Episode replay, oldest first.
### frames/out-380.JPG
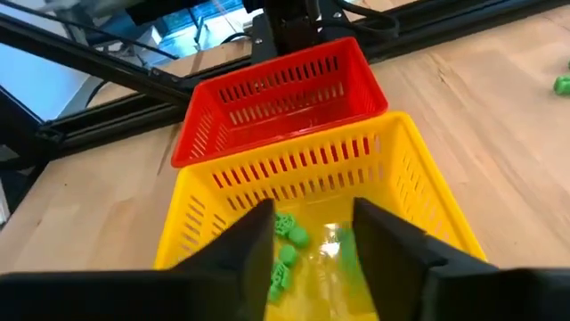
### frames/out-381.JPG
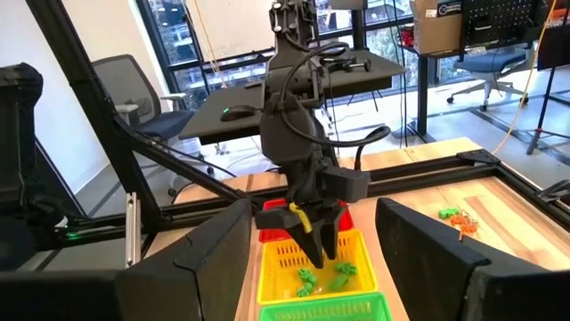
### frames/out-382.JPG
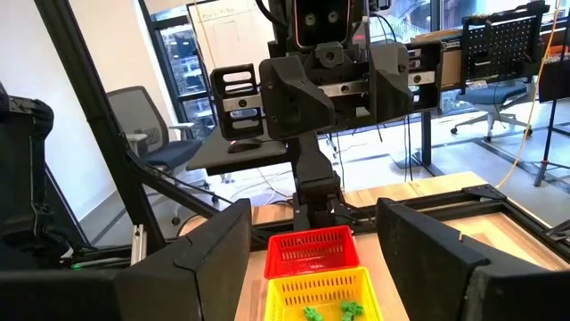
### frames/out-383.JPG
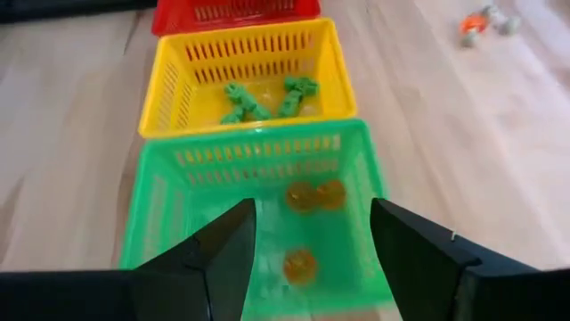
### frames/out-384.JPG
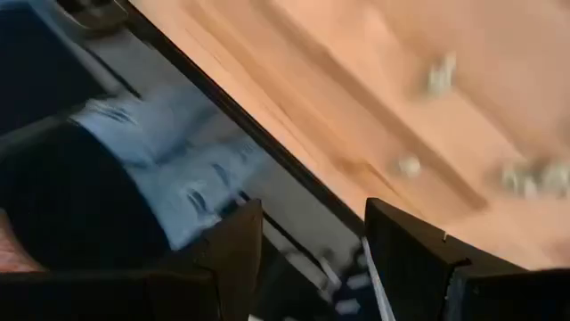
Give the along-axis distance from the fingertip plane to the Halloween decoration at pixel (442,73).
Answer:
0.06m.
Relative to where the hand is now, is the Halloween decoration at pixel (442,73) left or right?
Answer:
Right.
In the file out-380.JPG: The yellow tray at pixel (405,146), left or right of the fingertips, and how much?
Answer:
Right: 0.06m.
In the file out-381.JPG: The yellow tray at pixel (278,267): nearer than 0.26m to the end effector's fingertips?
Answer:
Nope.
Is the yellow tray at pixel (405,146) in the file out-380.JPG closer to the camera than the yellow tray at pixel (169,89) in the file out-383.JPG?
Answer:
Yep.
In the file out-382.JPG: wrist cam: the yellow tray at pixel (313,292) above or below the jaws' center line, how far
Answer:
Down: 0.30m.
